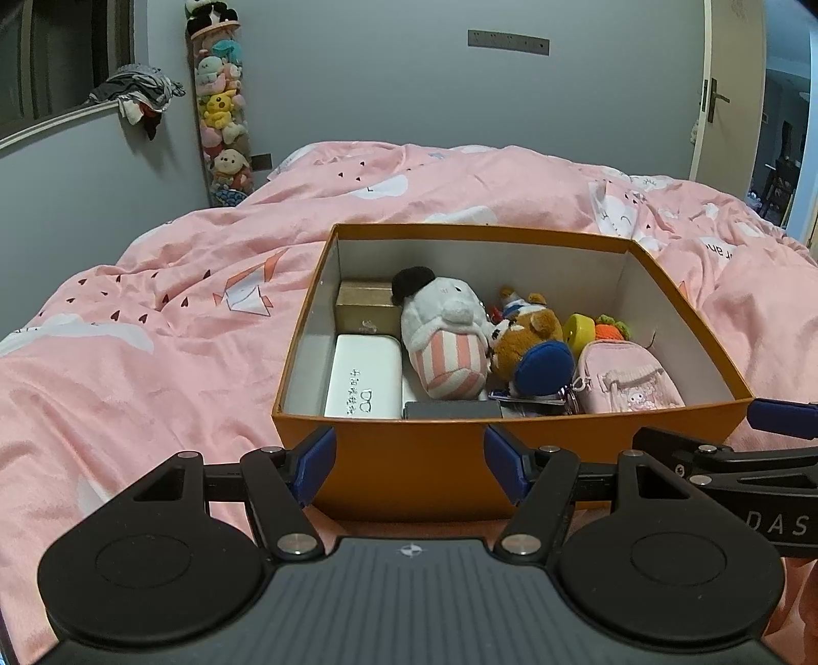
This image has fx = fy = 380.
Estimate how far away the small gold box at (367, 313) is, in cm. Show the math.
True size ≈ 4.8 cm
Edges: (367, 333), (369, 281)
Apparent size = √((369 − 367)² + (333 − 281)²) = 52 px
Distance from the camera = focal length × true size ÷ apparent size = 380 × 4.8 ÷ 52 = 35.1 cm
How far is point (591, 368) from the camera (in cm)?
27.8
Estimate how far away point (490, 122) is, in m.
1.703
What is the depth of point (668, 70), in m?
1.294
